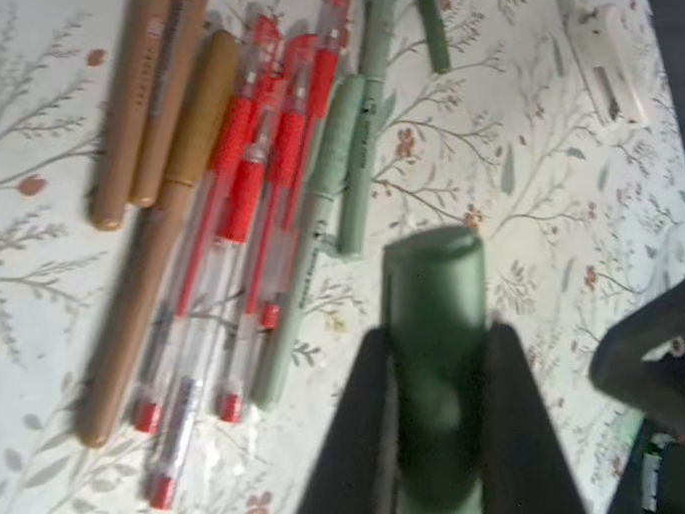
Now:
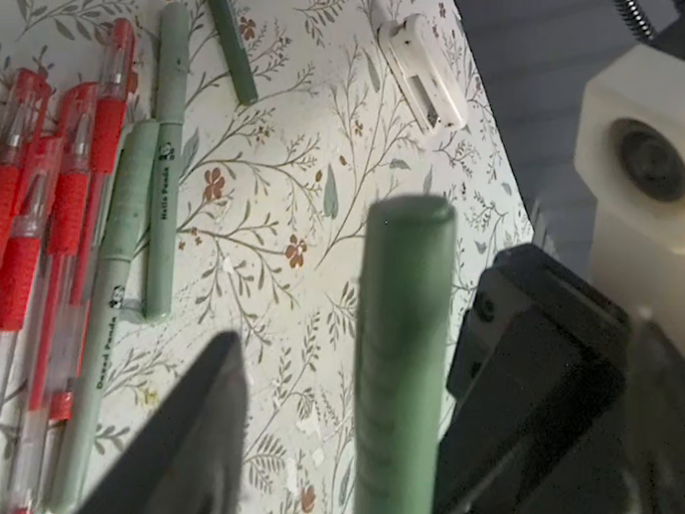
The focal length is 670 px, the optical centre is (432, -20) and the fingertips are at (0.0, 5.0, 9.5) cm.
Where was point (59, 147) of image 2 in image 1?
[283, 88]
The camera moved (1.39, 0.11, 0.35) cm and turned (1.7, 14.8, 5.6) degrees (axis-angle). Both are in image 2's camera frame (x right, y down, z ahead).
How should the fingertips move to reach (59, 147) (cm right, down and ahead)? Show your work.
Same point in image 1: (283, 88)
Lens distortion: small
Corrected for the turn = (283, 88) rotated by (-1.7, -14.8, -5.6) degrees = (98, 145)
Disparity in x = 98 - 59 = 39 px
Pixels from centre = 98 - 432 = -334 px
Depth = (focal length * move right - pixels from centre * move ahead) / disparity = (670 * 1.39 - (-334) * 0.35) / 39 = (931.3 - (-116.9)) / 39 = 1048.2 / 39 = 26.9 cm
Right of the camera ≈ -15.0 cm
Down from the camera ≈ 6.3 cm
Offset = (right, down, depth) - fingertips = (-15.0, 6.3, 26.9) - (0.0, 5.0, 9.5) = (-15.0, 1.3, 17.4) cm
Between the fingers? no
